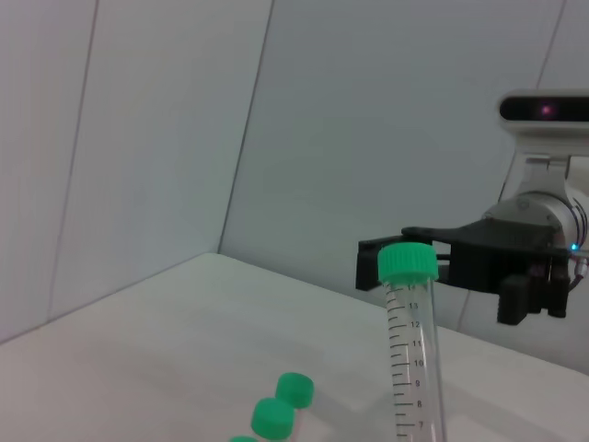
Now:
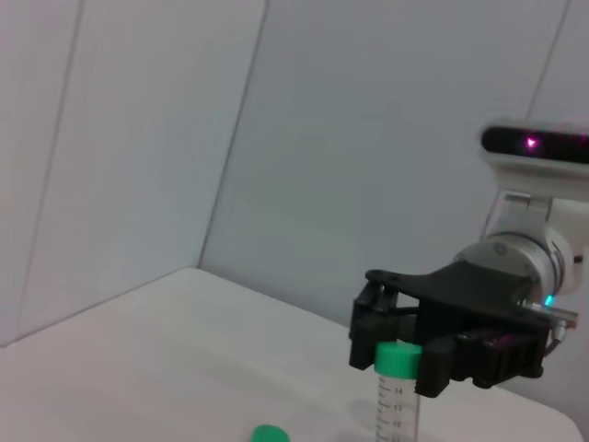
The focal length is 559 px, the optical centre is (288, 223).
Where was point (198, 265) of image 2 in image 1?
[218, 250]
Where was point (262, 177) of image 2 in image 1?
[277, 160]
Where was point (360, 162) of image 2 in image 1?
[373, 140]
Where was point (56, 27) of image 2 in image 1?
[75, 13]
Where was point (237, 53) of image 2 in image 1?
[248, 38]
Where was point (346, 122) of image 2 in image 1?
[358, 101]
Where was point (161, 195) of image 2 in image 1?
[180, 180]
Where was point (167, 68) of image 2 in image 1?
[180, 53]
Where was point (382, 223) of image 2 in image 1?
[398, 199]
